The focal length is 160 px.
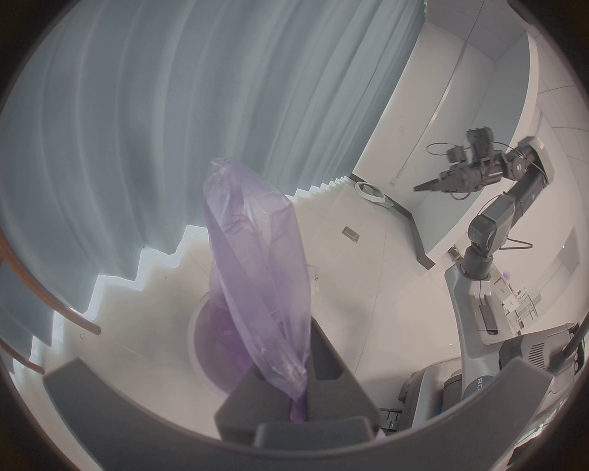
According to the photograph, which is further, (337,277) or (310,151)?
(310,151)

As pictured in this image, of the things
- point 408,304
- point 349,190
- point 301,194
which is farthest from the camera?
point 349,190

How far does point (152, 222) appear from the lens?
0.337 meters

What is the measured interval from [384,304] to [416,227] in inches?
51.76

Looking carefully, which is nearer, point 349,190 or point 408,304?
point 408,304

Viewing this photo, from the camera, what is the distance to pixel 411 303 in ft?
2.412

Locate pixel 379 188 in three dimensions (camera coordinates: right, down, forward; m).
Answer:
(1.147, -0.631, 1.929)

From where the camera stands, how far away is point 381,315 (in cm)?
62.3

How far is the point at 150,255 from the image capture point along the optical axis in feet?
1.518

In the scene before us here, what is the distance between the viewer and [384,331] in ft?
1.853

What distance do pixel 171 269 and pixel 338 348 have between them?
0.651 m

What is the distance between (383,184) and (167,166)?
224.4 cm

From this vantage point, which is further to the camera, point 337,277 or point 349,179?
point 349,179

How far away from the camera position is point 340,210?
4.129ft

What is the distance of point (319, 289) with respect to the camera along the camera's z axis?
647mm

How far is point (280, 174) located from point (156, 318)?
78.9 cm

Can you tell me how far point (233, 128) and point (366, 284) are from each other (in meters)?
0.846

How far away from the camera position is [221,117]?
343mm

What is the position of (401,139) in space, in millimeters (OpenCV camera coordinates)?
(1318, -1163, 1525)

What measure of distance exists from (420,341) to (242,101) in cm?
119.6

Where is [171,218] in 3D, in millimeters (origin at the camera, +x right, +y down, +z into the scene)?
(-367, -49, 401)

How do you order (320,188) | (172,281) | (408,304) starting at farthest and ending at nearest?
(320,188) > (408,304) > (172,281)

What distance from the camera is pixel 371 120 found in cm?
130.9
